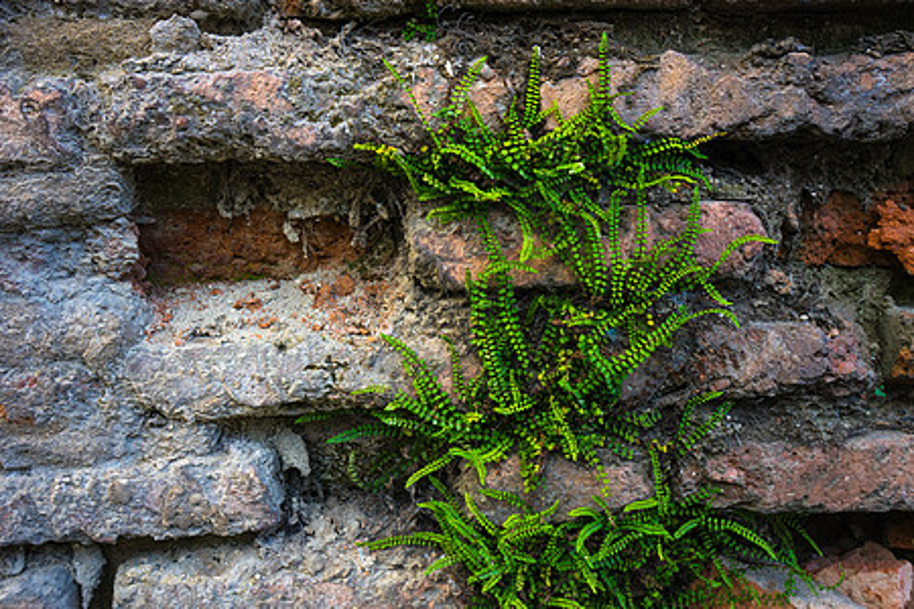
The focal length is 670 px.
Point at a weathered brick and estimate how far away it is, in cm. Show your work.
Position in the image: (470, 254)
Opposite edges: (413, 254), (762, 230)
Apparent size = √((762 − 413)² + (254 − 230)²) = 350 px
Actual size ≈ 25.6 cm
Distance from the camera = focal length × actual size ÷ apparent size = 670 × 25.6 ÷ 350 = 49.0 cm
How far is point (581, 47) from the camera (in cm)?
48.6
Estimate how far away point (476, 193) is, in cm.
46.2
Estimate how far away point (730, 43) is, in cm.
49.6
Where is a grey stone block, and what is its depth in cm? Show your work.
Position in the image: (250, 378)
Opposite edges: (128, 382), (386, 374)
Apparent size = √((386 − 128)² + (382 − 374)²) = 258 px
Actual size ≈ 18.8 cm
Distance from the camera = focal length × actual size ÷ apparent size = 670 × 18.8 ÷ 258 = 48.8 cm
